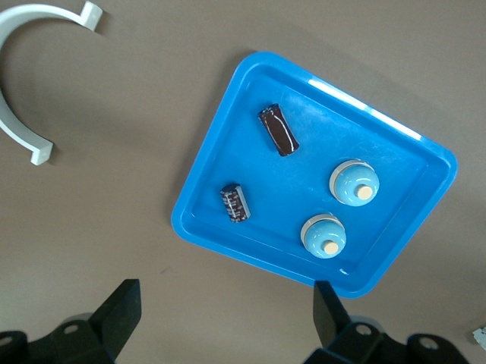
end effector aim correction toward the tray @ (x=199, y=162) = Left by 4.7 cm; up by 7.2 cm
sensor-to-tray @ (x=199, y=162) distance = 36.2 cm
